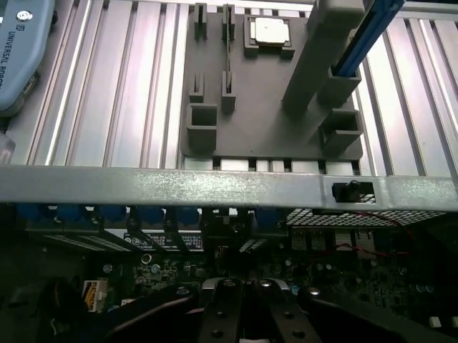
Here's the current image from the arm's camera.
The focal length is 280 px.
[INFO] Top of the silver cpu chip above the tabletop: 0.9 inches
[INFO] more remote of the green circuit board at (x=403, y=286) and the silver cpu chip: The silver cpu chip
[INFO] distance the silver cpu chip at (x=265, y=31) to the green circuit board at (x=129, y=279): 12.9 inches
